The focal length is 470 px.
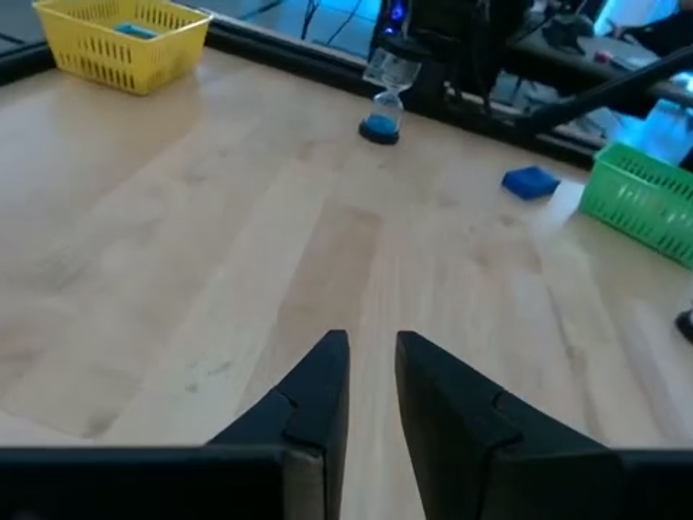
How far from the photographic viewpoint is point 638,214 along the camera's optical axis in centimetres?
47.9

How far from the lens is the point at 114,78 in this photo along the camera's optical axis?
1.418 feet

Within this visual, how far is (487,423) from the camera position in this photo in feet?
0.213

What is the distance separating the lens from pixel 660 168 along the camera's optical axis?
0.545m

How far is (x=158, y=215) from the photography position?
1.025 feet

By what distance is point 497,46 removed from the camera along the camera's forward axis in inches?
34.85

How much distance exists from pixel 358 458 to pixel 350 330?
0.265 feet

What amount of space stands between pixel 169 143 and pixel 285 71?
0.901 ft

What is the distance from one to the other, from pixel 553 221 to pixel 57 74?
503 mm

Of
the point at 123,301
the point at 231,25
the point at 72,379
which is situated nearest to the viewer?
the point at 72,379

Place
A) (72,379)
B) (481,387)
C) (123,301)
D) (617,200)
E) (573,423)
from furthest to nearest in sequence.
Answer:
(617,200)
(573,423)
(123,301)
(72,379)
(481,387)

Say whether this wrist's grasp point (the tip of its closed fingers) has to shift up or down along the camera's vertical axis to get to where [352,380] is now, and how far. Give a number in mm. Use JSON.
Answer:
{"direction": "down", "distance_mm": 44}

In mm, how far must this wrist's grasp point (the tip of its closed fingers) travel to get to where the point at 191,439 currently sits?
129

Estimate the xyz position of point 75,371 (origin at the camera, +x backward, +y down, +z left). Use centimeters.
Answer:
(-20.9, 5.2, 12.5)

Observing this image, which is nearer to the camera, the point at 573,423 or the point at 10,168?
the point at 573,423

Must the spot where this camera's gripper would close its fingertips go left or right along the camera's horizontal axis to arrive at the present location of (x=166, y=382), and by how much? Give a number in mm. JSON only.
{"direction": "left", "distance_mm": 91}

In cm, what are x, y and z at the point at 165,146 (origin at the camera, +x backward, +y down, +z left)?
(-38.6, -9.5, 15.2)

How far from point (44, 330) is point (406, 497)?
18.9 centimetres

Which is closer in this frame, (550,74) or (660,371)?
(660,371)

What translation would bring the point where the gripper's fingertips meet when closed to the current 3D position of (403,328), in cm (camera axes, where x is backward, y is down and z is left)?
(-18.3, 2.2, -3.0)

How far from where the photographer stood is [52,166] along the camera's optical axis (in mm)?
323

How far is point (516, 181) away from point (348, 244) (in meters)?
0.241

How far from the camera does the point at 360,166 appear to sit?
45.1 centimetres

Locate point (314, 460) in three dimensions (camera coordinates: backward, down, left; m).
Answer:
(-0.053, 0.023, 0.004)

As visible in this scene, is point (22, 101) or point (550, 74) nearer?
point (22, 101)

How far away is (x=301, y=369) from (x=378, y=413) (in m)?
0.167

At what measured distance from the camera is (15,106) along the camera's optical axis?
0.372m
